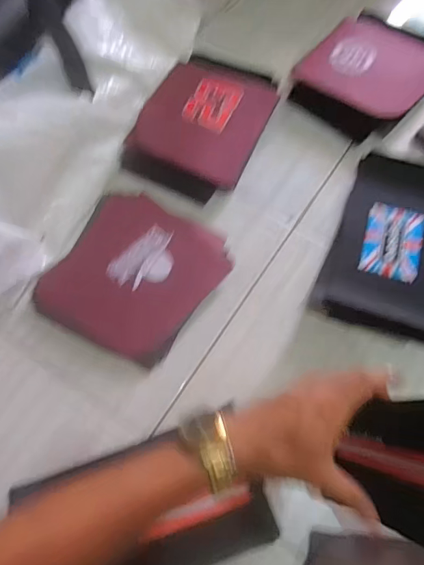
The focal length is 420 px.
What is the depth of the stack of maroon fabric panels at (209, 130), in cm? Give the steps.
Edges: (231, 66), (169, 190)
True size ≈ 24.5 cm
Apparent size = √((231 - 169)² + (190 - 66)²) = 139 px
Distance = focal length × true size / apparent size = 420 × 24.5 / 139 = 74.0 cm
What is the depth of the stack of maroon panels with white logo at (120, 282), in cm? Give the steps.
Edges: (182, 218), (87, 340)
True size ≈ 23.5 cm
Apparent size = √((182 - 87)² + (340 - 218)²) = 155 px
Distance = focal length × true size / apparent size = 420 × 23.5 / 155 = 63.7 cm
